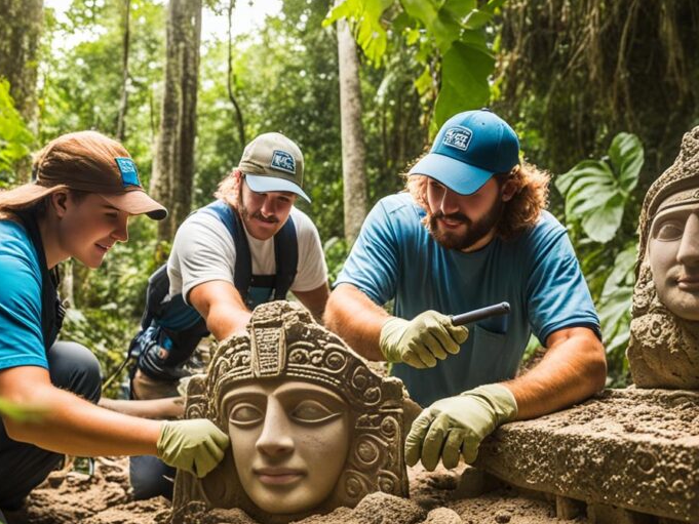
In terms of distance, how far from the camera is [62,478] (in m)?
2.98

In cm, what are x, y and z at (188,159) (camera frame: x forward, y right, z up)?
(572, -131, 83)

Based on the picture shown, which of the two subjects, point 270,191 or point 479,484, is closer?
point 479,484

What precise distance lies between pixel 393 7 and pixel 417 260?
9.91 feet

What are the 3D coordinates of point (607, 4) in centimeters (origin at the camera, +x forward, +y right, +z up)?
(457, 160, 161)

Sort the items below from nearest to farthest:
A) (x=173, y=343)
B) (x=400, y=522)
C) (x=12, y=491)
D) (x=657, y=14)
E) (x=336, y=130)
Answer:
(x=400, y=522), (x=12, y=491), (x=173, y=343), (x=657, y=14), (x=336, y=130)

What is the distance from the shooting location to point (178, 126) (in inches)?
225

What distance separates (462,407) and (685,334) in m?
0.70

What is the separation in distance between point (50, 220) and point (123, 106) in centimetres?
418

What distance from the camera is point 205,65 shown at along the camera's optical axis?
12.5 metres

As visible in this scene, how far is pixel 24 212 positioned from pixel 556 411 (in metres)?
1.67

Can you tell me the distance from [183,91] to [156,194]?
0.86 metres

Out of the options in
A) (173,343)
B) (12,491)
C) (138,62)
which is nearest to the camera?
(12,491)

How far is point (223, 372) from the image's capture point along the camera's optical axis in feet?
6.68

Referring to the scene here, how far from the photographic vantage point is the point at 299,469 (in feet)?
6.33

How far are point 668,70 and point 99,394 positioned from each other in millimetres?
3854

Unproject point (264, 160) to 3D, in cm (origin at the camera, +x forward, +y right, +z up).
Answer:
(288, -35, 41)

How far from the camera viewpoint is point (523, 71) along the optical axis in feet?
17.4

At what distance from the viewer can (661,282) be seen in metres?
2.10

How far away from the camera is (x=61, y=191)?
2143 millimetres

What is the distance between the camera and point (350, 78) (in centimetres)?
507

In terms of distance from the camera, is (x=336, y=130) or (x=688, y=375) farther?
(x=336, y=130)

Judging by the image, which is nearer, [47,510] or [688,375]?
[688,375]
